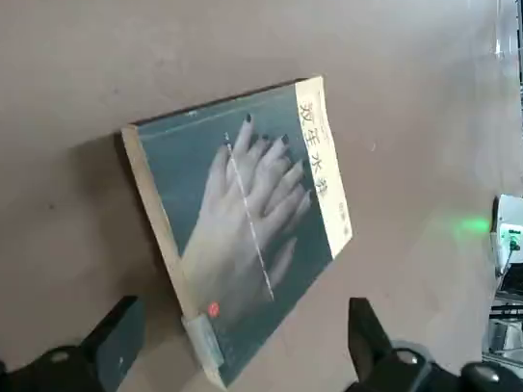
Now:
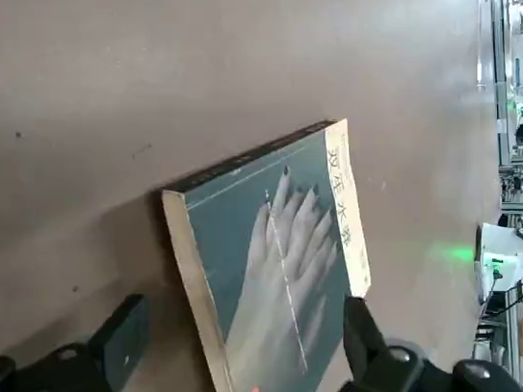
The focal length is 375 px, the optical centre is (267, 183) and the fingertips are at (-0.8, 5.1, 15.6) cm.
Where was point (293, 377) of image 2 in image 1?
[257, 302]
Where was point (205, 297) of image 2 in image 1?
[161, 215]
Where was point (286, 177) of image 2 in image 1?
[249, 124]
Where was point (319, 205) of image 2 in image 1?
[289, 154]
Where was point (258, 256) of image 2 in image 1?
[217, 190]
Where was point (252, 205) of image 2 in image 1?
[211, 145]
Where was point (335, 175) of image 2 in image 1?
[309, 129]
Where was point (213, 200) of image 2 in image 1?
[168, 136]
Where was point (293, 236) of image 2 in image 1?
[257, 178]
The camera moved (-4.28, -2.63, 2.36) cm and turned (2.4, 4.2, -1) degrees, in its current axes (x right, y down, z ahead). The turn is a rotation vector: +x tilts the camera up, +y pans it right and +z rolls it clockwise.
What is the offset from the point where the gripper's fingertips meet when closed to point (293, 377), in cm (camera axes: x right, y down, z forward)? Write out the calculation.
Same point in image 1: (257, 302)
Lens distortion: small
With the camera's turn undone = (257, 302) rotated by (-2.4, -4.2, 1) degrees = (227, 320)
Disparity in x = 227 - 293 = -66 px
Pixels from centre = 227 - 267 = -40 px
Depth = (focal length · move right - pixels from centre · move ahead) / disparity = (375 · (-4.28) - (-40) · 2.36) / (-66) = (-1605 - (-94.4)) / (-66) = -1510.6 / (-66) = 22.9 cm
Right of the camera = (x - centre x) · depth / focal length = (293 - 267) · 22.9 / 375 = 1.6 cm
Down from the camera = (y - centre y) · depth / focal length = (377 - 183) · 22.9 / 375 = 11.8 cm
Offset = (right, down, depth) - fingertips = (1.6, 11.8, 22.9) - (-0.8, 5.1, 15.6) = (2.4, 6.7, 7.3) cm
Would closing now pinch that exact spot? no
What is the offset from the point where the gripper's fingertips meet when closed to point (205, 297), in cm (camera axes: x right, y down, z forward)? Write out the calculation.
Same point in image 1: (161, 215)
Lens distortion: small
With the camera's turn undone = (161, 215) rotated by (-2.4, -4.2, 1) degrees = (129, 230)
Disparity in x = 129 - 205 = -76 px
Pixels from centre = 129 - 267 = -138 px
Depth = (focal length · move right - pixels from centre · move ahead) / disparity = (375 · (-4.28) - (-138) · 2.36) / (-76) = (-1605 - (-325.68)) / (-76) = -1279.32 / (-76) = 16.8 cm
Right of the camera = (x - centre x) · depth / focal length = (205 - 267) · 16.8 / 375 = -2.8 cm
Down from the camera = (y - centre y) · depth / focal length = (297 - 183) · 16.8 / 375 = 5.1 cm
Offset = (right, down, depth) - fingertips = (-2.8, 5.1, 16.8) - (-0.8, 5.1, 15.6) = (-2.0, 0.0, 1.2) cm
Would closing now pinch that exact spot? maybe
